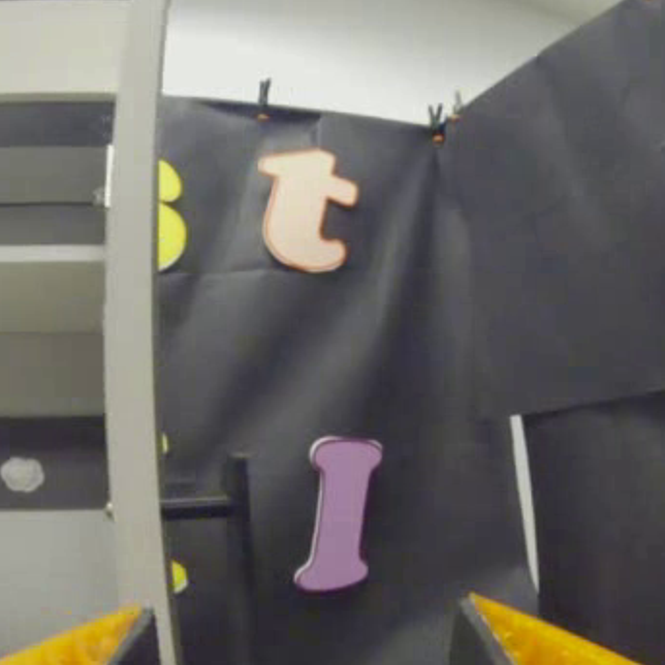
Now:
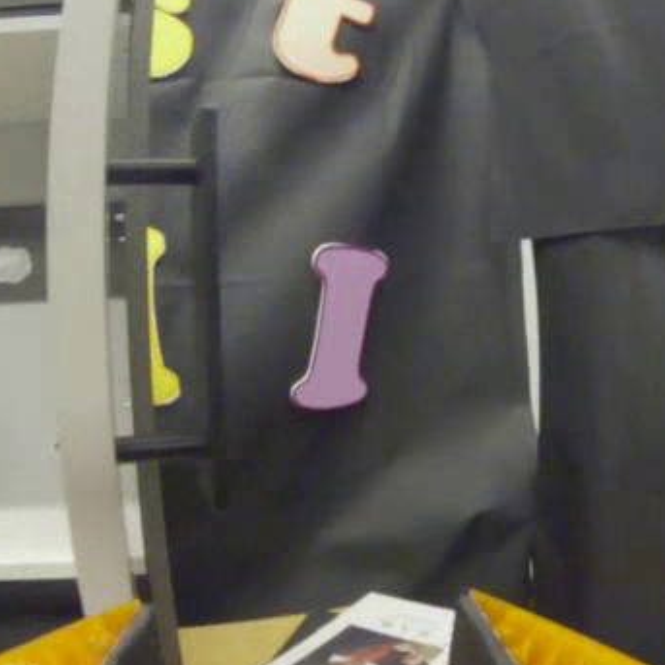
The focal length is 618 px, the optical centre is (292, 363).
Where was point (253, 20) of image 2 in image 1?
[242, 207]
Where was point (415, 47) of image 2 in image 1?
[399, 224]
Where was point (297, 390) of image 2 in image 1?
[301, 575]
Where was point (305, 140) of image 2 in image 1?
[298, 333]
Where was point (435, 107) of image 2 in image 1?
[420, 286]
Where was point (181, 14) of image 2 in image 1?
[174, 202]
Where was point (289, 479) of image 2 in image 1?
[298, 657]
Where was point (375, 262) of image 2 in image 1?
[370, 451]
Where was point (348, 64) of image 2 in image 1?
[335, 251]
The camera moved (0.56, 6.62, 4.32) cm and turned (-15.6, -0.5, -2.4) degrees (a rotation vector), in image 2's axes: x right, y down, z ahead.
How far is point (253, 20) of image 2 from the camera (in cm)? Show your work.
Same point in image 1: (242, 207)
Lens distortion: too large to triangulate
Depth ≈ 93.8 cm
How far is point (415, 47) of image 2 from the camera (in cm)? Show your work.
Same point in image 1: (399, 224)
Lens distortion: too large to triangulate
Depth ≈ 99.0 cm
